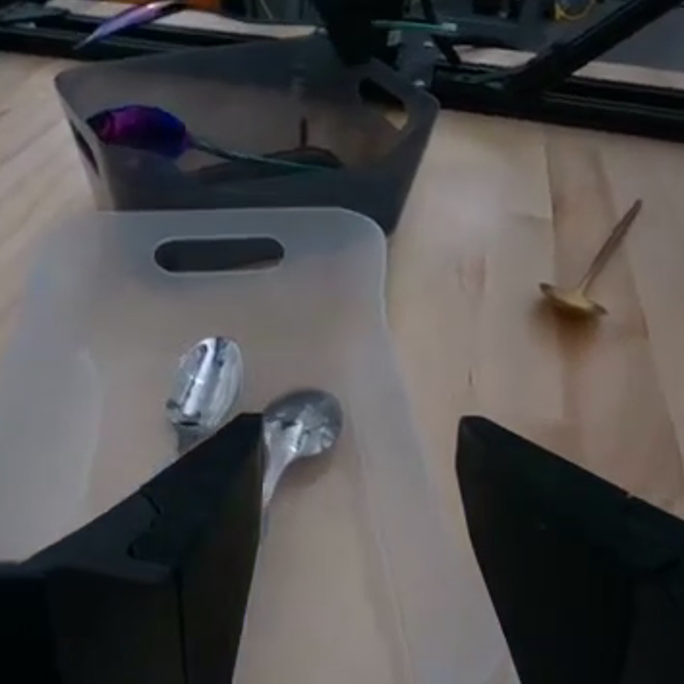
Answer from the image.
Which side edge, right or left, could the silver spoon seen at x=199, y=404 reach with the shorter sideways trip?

left

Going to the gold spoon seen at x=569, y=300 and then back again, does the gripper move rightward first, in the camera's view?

yes

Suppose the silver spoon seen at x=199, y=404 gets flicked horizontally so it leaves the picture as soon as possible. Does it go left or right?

left

